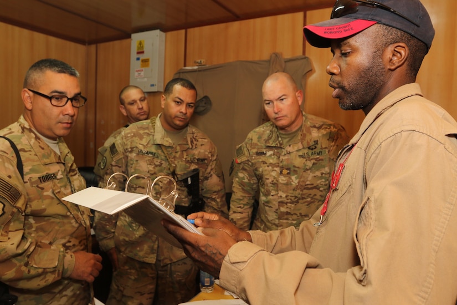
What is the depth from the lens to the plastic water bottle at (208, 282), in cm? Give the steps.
Opposite edges: (205, 272), (206, 292)
Actual span across the view ≈ 10.4 cm
Span in pixels = sqrt((206 - 205)^2 + (292 - 272)^2) = 20 px
Focal length ≈ 320 px
Depth = focal length * actual span / span in pixels = 320 * 10.4 / 20 = 166.4 cm
